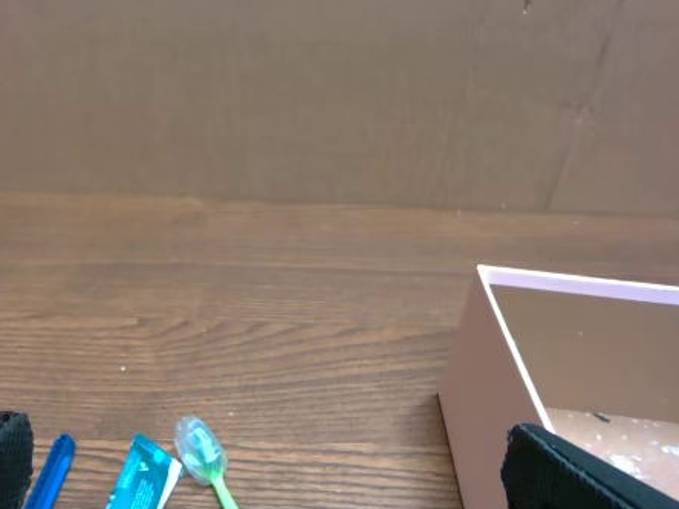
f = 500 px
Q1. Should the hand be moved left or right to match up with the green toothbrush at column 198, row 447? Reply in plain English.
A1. In this image, the green toothbrush at column 198, row 447 sits on the gripper's left.

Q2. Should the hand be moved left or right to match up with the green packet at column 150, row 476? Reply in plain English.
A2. In this image, the green packet at column 150, row 476 sits on the gripper's left.

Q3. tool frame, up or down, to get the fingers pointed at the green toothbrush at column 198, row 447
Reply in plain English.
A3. In the gripper's own frame, pointing straight at the green toothbrush at column 198, row 447 requires the gripper to move down.

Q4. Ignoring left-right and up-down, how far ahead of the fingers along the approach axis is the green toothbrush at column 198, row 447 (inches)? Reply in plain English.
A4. The gripper's remaining advance to be level with the green toothbrush at column 198, row 447 is 5 in.

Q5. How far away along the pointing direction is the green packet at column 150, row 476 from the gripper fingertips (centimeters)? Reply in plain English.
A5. In the pointing direction, the distance still to close between the jaws and the green packet at column 150, row 476 is 11 cm.

